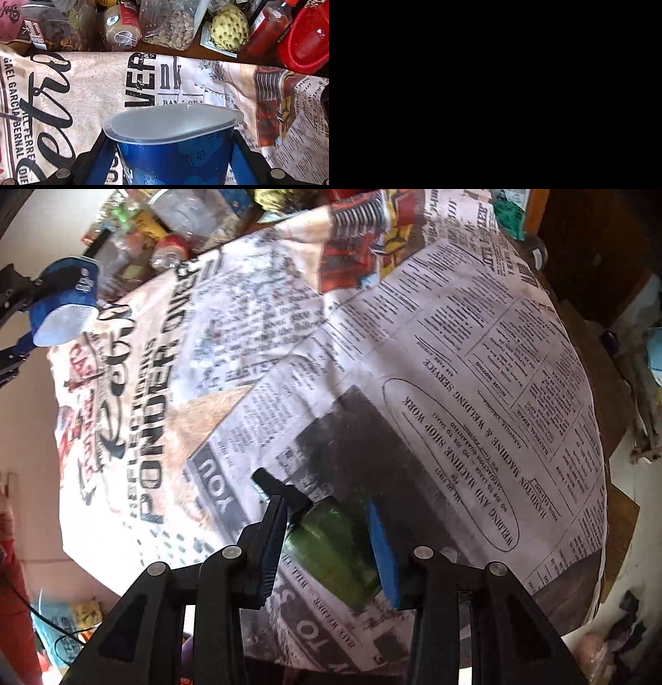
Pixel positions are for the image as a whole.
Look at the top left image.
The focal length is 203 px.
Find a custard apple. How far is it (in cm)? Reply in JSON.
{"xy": [227, 28], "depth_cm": 31.1}
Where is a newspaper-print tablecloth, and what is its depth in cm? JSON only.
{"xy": [71, 83], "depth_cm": 25.9}
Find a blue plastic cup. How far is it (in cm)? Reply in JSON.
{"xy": [175, 166], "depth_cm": 8.9}
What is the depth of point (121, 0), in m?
0.315
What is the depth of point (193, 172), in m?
0.091
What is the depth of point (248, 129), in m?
0.284
